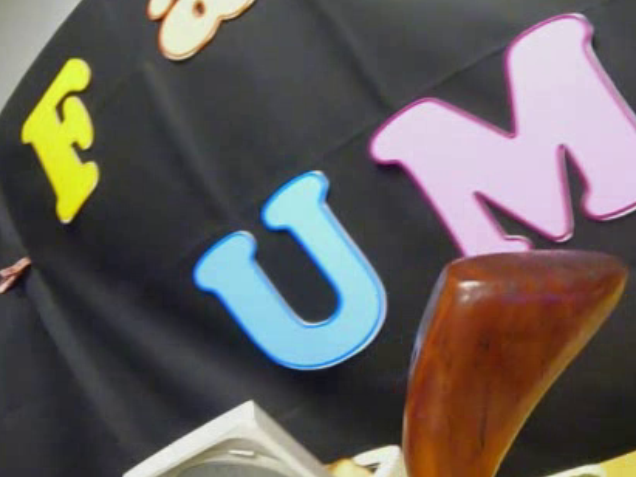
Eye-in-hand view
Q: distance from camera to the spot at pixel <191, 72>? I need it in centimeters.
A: Depth: 86 centimeters.
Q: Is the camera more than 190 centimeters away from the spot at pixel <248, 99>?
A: no
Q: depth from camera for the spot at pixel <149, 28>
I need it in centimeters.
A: Somewhere near 90 centimeters.
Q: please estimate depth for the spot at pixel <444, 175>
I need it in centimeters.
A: It's roughly 67 centimeters from the lens.
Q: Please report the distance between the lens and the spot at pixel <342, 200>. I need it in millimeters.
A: The depth is 750 millimeters.
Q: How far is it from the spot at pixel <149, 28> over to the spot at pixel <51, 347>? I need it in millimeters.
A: 836 millimeters or so.
